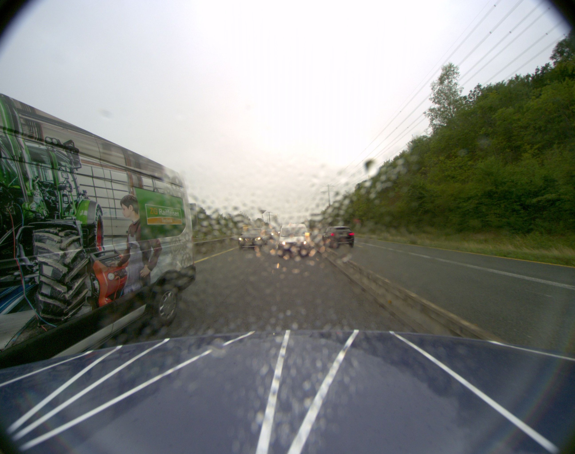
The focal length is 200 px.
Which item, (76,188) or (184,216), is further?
(184,216)

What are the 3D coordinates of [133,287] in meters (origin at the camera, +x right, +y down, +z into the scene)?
(-1.99, 0.75, 2.58)

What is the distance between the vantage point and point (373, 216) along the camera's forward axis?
104ft

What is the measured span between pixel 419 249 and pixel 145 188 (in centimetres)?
1477

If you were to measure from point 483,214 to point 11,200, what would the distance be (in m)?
19.3

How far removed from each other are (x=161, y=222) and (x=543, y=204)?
58.6ft

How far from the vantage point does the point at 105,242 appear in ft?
7.39

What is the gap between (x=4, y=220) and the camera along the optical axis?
1.48 meters

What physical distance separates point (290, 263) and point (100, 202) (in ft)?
26.2

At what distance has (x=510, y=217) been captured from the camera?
1186 cm

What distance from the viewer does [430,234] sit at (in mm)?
18366

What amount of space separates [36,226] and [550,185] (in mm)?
18904

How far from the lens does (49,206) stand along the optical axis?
5.72 feet

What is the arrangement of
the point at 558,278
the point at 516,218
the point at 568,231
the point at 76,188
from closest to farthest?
the point at 76,188 < the point at 558,278 < the point at 568,231 < the point at 516,218

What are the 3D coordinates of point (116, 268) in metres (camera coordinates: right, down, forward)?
(-2.02, 0.45, 2.36)

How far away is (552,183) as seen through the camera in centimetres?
1099

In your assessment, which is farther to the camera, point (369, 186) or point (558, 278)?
point (369, 186)

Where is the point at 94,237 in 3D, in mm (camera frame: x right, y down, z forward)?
(-2052, 85, 2134)

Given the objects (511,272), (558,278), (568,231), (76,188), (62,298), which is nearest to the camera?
(62,298)

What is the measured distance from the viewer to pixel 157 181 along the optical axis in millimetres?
3297

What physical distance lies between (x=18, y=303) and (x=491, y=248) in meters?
16.2

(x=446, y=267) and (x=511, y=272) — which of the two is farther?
(x=446, y=267)

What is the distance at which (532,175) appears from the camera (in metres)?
11.9
